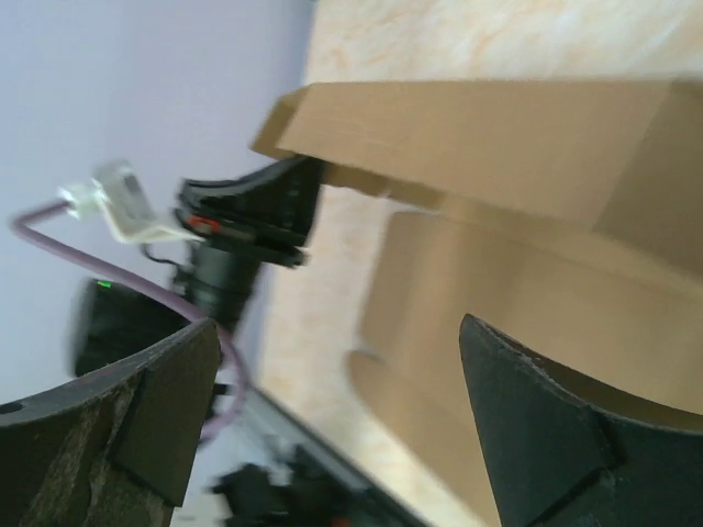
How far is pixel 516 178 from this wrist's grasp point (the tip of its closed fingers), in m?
0.10

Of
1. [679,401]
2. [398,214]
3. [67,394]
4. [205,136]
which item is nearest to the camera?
[67,394]

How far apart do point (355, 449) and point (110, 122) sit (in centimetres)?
56.5

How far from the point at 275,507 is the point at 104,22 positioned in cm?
66.7

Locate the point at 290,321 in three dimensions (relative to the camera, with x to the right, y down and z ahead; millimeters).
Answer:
(-96, 85, 682)

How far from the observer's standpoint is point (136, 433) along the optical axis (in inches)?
3.47

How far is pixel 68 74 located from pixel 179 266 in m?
0.42

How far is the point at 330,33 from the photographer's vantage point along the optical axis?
678 millimetres

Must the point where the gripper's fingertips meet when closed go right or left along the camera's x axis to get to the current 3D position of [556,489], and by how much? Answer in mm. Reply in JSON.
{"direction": "right", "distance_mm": 43}

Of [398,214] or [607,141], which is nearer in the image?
[607,141]

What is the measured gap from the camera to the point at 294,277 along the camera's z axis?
2.252 ft

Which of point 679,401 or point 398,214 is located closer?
point 679,401

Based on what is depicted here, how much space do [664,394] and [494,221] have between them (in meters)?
0.19

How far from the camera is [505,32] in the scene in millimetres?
417

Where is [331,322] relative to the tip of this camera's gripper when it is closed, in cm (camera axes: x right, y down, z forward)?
(-2.4, 5.6, 44.6)

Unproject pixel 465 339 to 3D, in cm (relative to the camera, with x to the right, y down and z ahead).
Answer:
(3.8, 2.4, 14.5)

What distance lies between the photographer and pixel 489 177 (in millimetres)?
195

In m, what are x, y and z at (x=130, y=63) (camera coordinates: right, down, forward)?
(-0.321, -0.296, 0.618)

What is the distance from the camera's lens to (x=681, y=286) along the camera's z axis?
0.931 ft

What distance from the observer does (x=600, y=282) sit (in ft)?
1.07

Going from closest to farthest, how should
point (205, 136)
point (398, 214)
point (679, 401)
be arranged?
point (679, 401) < point (398, 214) < point (205, 136)

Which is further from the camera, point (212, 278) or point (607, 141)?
point (212, 278)

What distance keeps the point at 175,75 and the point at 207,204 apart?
0.46 m

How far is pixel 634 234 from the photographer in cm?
15.6

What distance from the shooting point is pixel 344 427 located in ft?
1.80

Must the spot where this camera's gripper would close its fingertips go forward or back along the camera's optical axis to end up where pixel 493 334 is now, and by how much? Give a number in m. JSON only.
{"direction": "back", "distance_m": 0.026}

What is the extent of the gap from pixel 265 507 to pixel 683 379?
397 mm
